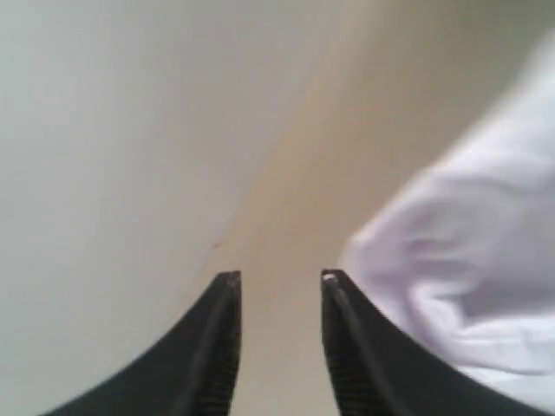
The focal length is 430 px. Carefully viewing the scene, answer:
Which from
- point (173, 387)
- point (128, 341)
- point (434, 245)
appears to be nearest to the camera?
point (173, 387)

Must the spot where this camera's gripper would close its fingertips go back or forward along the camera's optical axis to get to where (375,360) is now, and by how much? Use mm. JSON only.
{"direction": "back", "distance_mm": 46}

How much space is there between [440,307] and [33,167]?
444mm

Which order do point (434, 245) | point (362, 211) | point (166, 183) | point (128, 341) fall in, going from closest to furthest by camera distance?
1. point (434, 245)
2. point (362, 211)
3. point (166, 183)
4. point (128, 341)

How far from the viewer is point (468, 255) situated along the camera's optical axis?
12.04 inches

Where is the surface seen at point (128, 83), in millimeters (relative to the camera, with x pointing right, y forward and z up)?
(-159, 463, 113)

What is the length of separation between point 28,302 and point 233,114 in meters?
0.39

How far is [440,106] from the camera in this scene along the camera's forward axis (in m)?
0.36

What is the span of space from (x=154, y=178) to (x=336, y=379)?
1.548 ft

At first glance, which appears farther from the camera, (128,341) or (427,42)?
(128,341)

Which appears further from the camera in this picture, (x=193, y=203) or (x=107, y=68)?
(x=193, y=203)

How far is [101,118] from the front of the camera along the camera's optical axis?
0.48 meters

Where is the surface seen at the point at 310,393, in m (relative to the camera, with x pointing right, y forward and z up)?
(0.031, 0.402, -0.192)

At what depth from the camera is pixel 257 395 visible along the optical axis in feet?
1.53

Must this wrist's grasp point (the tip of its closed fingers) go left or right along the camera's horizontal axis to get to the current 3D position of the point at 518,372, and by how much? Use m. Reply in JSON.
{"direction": "right", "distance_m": 0.144}

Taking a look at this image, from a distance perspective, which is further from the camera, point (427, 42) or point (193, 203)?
point (193, 203)

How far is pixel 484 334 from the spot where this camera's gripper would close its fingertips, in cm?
21.9

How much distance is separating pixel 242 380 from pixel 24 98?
38.9cm

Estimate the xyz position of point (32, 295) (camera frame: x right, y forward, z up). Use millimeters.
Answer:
(-332, 588, -145)

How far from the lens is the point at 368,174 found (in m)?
0.41

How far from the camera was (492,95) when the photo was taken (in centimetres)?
32.4

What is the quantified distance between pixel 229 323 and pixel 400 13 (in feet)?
1.39

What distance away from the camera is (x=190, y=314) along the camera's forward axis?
0.09 metres

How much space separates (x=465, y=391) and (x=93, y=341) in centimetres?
71.2

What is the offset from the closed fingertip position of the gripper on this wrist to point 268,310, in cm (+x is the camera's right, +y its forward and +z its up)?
(-1.1, 37.5, -11.0)

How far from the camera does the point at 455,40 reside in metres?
0.37

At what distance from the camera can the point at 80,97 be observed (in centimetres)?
45.7
